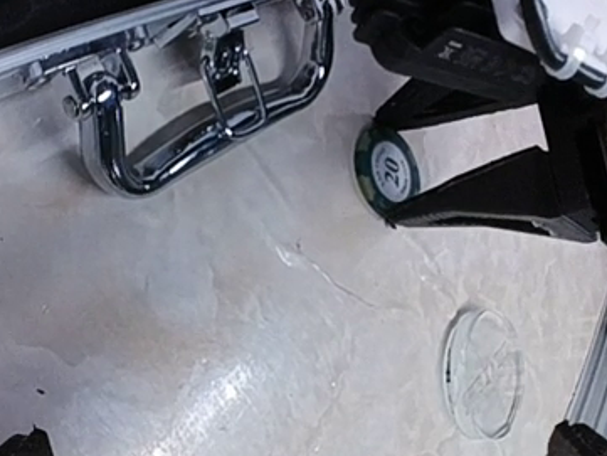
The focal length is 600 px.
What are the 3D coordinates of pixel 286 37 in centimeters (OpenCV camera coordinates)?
(-0.6, -7.1, 21.5)

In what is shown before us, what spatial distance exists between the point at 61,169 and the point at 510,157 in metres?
0.137

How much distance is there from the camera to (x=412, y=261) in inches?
9.66

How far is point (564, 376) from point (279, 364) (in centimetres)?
23.5

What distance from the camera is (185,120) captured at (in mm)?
174

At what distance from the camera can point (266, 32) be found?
0.208m

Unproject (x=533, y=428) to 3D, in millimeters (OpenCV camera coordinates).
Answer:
(127, 112, 301)

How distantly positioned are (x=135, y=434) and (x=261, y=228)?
3.04 inches

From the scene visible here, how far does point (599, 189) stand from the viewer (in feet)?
0.537

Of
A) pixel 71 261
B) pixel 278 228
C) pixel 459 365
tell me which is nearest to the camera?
pixel 71 261

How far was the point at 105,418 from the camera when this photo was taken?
0.143 meters

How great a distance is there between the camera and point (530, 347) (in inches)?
12.23

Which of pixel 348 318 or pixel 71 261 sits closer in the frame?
pixel 71 261

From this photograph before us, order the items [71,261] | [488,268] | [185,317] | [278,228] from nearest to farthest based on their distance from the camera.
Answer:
[71,261] < [185,317] < [278,228] < [488,268]

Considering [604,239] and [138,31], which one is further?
[604,239]

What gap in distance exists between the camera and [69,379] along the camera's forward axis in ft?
0.453

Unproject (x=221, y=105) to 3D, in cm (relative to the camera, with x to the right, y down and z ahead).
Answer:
(-2.5, -3.7, 17.4)

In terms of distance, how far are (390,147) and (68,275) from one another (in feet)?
0.490

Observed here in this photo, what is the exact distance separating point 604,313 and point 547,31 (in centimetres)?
36.4

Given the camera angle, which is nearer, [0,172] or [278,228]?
[0,172]

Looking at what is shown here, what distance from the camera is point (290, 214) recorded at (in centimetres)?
20.1

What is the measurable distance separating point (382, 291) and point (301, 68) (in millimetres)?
90

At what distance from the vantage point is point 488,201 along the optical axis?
188mm
